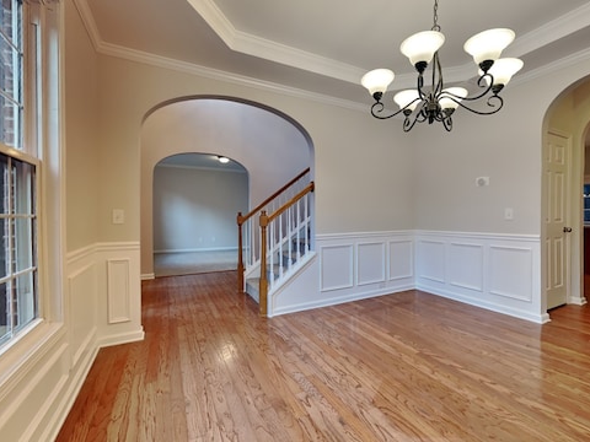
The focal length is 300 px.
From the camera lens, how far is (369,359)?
7.45 ft

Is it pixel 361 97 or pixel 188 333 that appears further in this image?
pixel 361 97

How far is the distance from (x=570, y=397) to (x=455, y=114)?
315cm

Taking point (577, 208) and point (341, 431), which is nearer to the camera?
point (341, 431)

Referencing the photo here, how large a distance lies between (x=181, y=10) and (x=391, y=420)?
296 centimetres

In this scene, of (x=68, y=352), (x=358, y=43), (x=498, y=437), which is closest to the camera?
(x=498, y=437)

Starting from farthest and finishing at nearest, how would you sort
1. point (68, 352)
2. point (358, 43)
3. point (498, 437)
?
point (358, 43) > point (68, 352) > point (498, 437)

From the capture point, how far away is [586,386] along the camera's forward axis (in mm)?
1834

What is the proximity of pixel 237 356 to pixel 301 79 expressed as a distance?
2782 mm

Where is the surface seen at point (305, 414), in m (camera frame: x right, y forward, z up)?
(0.06, 1.66, -1.08)

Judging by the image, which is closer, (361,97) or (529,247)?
(529,247)

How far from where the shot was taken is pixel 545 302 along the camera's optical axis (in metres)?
2.99

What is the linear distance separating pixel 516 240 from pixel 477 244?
0.44 meters

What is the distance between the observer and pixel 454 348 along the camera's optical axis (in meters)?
2.43

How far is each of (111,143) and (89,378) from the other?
1.82 metres

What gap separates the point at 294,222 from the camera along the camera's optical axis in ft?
13.9

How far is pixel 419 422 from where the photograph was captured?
1.57m

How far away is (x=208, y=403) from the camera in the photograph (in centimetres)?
178

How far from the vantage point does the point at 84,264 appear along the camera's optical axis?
2158 mm

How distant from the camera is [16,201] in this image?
4.81ft

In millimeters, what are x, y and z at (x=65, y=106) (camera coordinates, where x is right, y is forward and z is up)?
(-1317, 1760, 664)

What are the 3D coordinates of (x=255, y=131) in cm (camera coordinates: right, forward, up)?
(-78, 601, 179)

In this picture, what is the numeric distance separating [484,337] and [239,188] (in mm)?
8030
